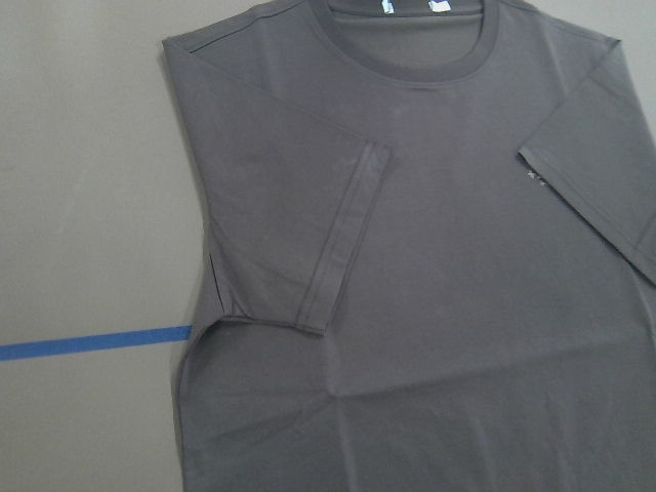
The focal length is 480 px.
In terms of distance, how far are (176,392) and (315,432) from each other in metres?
0.098

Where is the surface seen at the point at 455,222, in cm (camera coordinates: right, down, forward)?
(10.8, -2.2, 40.4)

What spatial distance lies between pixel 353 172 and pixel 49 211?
230mm

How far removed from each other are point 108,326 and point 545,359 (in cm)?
33.1

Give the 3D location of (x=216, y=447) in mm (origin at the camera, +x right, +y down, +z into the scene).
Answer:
(-74, 131, 314)

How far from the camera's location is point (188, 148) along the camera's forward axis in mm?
375

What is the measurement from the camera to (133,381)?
0.317 meters

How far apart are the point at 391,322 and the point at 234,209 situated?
0.148 metres

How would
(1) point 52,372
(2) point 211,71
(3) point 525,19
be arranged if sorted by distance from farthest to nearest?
(3) point 525,19 > (2) point 211,71 > (1) point 52,372

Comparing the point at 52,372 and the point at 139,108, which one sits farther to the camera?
the point at 139,108

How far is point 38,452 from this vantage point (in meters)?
0.294

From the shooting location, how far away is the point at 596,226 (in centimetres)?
42.9

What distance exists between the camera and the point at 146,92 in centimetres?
38.2

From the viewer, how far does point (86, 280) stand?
1.084ft

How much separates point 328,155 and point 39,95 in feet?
0.744

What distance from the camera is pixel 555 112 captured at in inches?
18.25

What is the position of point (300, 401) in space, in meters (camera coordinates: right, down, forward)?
(-0.019, 0.107, 0.333)

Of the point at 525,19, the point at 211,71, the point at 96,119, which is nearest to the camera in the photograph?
the point at 96,119

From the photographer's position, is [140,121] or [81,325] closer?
[81,325]

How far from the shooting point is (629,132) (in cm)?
47.7

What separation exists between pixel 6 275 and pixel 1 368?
6.2 centimetres

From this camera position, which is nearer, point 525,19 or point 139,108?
point 139,108

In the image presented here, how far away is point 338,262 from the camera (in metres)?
0.371
